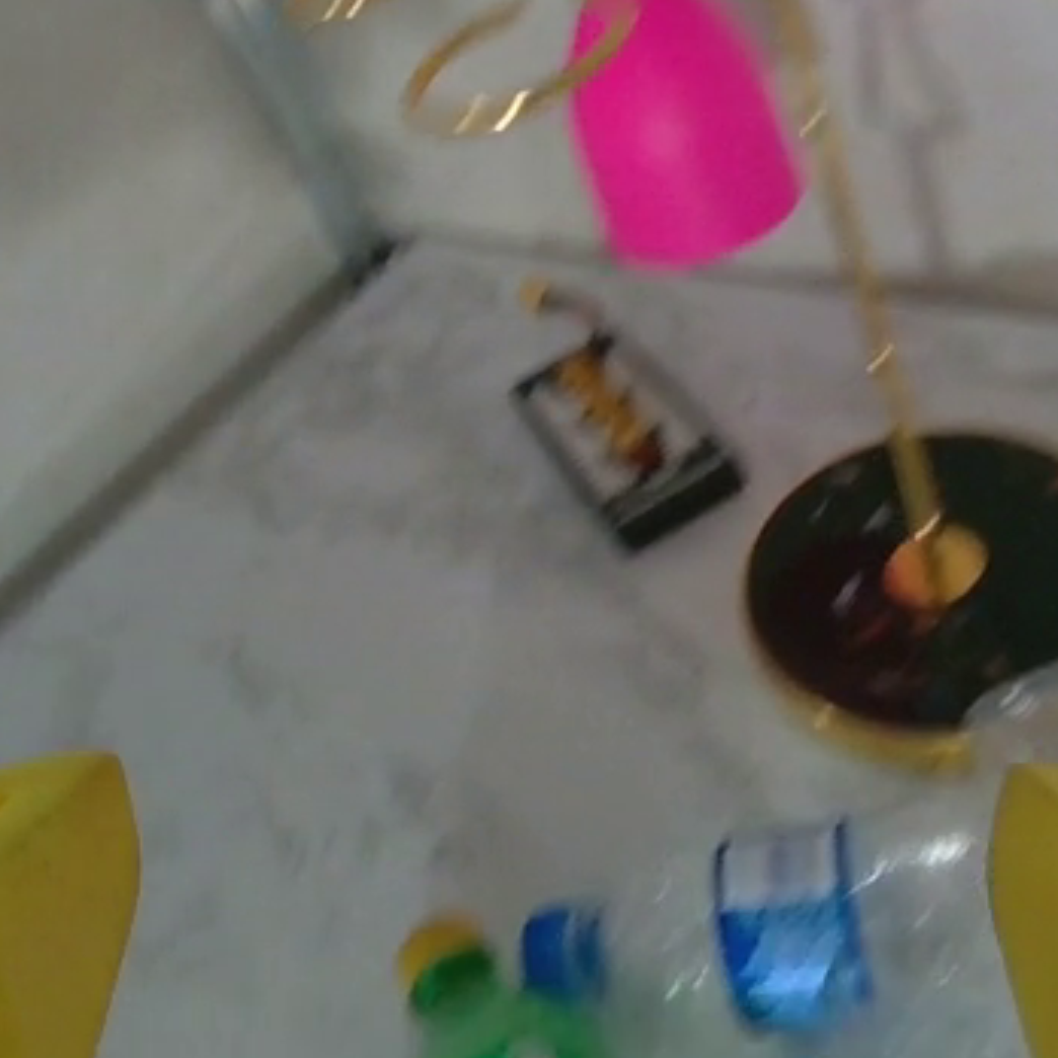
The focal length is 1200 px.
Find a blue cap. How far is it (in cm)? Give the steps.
Position in the image: (560, 934)
Opposite edges: (521, 951), (603, 951)
Size in pixels = 603 - 521 = 82 px
Real size ~ 2.6 cm
Depth = focal length * real size / size in pixels = 1200 * 2.6 / 82 = 38.0 cm
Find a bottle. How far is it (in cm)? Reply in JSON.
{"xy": [484, 1032], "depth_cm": 34.3}
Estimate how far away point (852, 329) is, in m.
0.616
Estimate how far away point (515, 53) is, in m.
0.679
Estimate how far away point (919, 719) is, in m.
0.413
